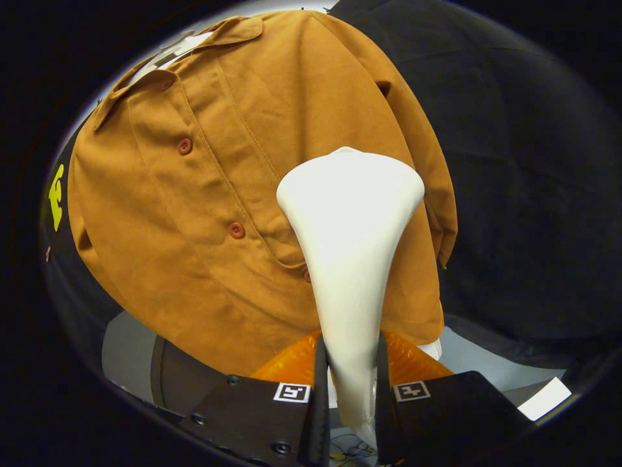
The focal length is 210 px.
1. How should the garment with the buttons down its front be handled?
Hold it gently by the fabric and avoid tugging on the buttons.
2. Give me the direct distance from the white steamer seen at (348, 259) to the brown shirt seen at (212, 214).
~5.5 in
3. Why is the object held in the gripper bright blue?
It isn't blue; it's white.
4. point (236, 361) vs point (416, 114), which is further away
Point (236, 361)
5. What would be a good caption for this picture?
Gripper holding a white tool before a brown shirt
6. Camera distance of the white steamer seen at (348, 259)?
~4.5 in
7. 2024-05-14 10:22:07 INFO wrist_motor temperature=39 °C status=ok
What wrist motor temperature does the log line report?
The log line reports a wrist motor temperature of 39 °C.
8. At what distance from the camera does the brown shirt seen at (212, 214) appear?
~7.3 in
